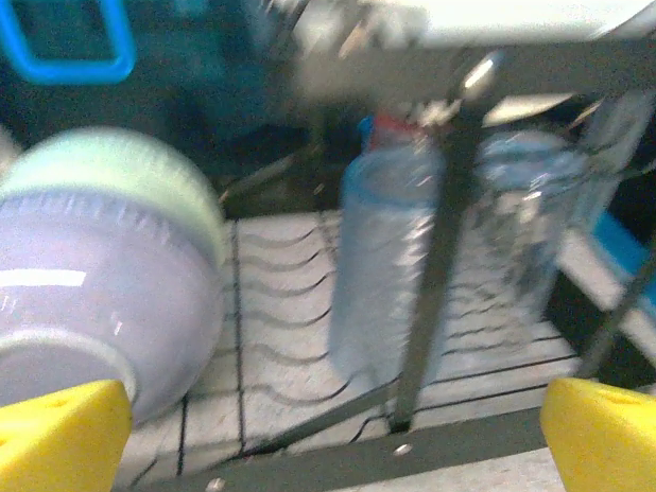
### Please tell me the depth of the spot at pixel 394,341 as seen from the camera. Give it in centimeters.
25.3 centimeters.

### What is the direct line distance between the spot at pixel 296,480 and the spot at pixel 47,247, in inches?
6.6 inches.

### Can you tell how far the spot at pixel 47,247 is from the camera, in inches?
7.3 inches.

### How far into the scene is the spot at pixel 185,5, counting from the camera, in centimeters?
42.1 centimeters.

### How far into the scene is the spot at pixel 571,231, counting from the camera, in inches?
18.2 inches.

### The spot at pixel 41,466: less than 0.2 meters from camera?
Yes.

